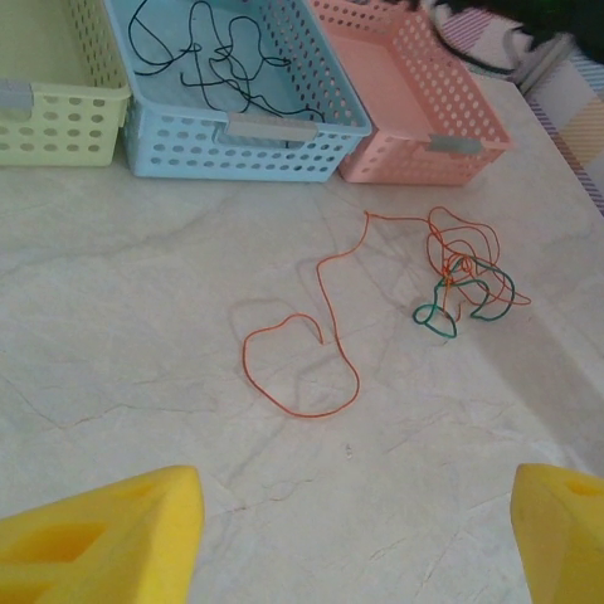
Find how much the blue basket at (179, 137) is above or below the end effector axis, per the wrist camera. Give it in cm. Number only. Count up as positive.
2.1
